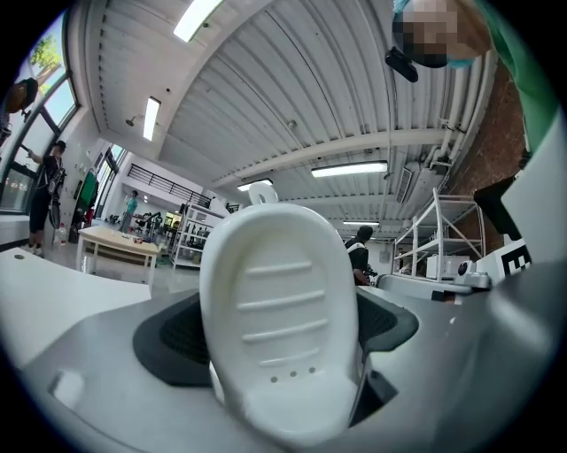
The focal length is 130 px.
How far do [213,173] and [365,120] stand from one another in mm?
3894

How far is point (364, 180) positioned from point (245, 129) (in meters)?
2.615

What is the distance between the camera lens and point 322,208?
15.473ft

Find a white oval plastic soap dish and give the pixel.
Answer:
(283, 302)

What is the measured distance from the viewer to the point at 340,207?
4.316 meters

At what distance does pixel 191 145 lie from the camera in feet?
7.861

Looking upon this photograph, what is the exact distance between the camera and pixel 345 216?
16.388ft

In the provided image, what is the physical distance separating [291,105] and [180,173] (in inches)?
150.11

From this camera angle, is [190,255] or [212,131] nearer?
[212,131]

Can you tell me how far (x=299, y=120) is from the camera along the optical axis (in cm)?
161.4

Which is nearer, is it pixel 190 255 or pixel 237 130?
pixel 237 130

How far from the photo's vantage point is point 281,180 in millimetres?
3410

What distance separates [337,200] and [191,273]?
4.699 meters

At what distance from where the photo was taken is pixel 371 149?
1736 millimetres

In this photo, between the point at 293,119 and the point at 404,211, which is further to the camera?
the point at 404,211

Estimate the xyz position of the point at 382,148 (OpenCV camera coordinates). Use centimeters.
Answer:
(158.7, -119.5, 164.2)

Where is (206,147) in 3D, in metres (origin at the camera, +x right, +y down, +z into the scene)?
(-1.636, -1.670, 2.449)

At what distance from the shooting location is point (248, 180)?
378.7 centimetres
